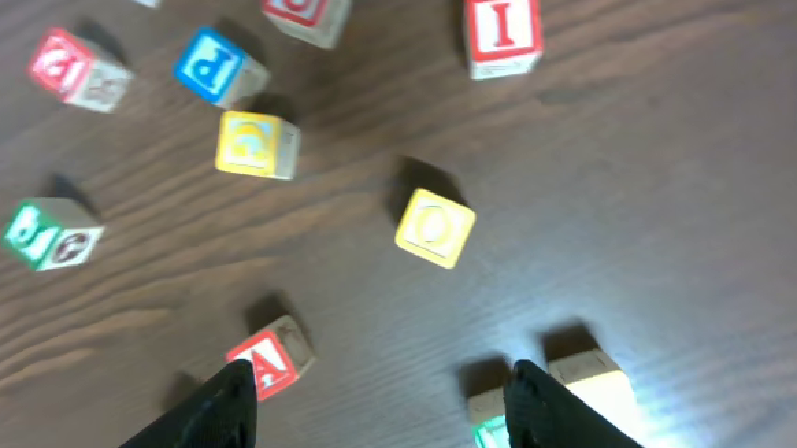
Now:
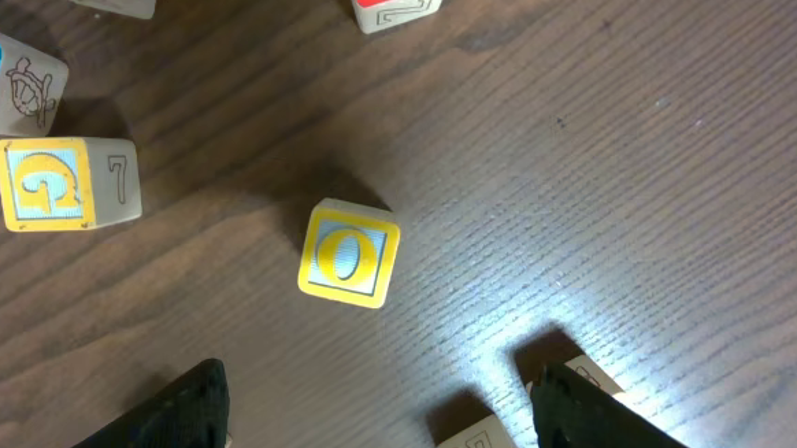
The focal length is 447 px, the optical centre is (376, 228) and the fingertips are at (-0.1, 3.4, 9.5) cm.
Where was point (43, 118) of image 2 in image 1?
[247, 102]
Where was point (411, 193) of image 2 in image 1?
[484, 198]
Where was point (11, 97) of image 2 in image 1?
[238, 86]
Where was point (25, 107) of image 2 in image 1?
[241, 93]
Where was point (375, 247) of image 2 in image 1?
[455, 225]
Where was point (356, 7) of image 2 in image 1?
[470, 61]
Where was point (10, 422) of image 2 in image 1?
[166, 308]
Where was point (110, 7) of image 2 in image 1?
[308, 39]
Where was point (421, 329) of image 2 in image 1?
[473, 300]
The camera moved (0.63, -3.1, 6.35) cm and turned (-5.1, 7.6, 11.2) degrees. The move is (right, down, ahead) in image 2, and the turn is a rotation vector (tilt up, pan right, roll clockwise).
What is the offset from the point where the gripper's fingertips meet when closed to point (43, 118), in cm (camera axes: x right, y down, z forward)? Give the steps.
Same point in image 1: (247, 102)
Lens distortion: small
With the camera's turn undone = (247, 102) rotated by (5.1, -7.6, -11.2) degrees = (147, 86)
Disparity in x = 147 - 43 = 104 px
Pixels from centre = 147 - 376 = -229 px
Depth = (focal length · move right - pixels from centre · move ahead) / disparity = (447 · 0.63 - (-229) · 6.35) / 104 = (281.61 - (-1454.15)) / 104 = 1735.76 / 104 = 16.7 cm
Right of the camera ≈ -12.7 cm
Down from the camera ≈ -4.1 cm
Offset = (right, down, depth) - fingertips = (-12.7, -4.1, 16.7) - (-0.1, 3.4, 9.5) = (-12.6, -7.5, 7.2) cm
If I closed now, would that point be between the fingertips? no
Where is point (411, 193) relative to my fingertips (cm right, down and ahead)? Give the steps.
Same point in image 1: (484, 198)
Lens distortion: small
With the camera's turn undone = (484, 198) rotated by (5.1, -7.6, -11.2) degrees = (412, 144)
Disparity in y = 144 - 193 = -49 px
Pixels from centre = 144 - 228 = -84 px
Depth = (focal length · move down - pixels from centre · move ahead) / disparity = (447 · (-3.1) - (-84) · 6.35) / (-49) = (-1385.7 - (-533.4)) / (-49) = -852.3 / (-49) = 17.4 cm
Right of the camera = (x - centre x) · depth / focal length = (411 - 376) · 17.4 / 447 = 1.4 cm
Down from the camera = (y - centre y) · depth / focal length = (193 - 228) · 17.4 / 447 = -1.4 cm
Offset = (right, down, depth) - fingertips = (1.4, -1.4, 17.4) - (-0.1, 3.4, 9.5) = (1.5, -4.8, 7.9) cm
If I closed now, would that point be between the fingertips? no
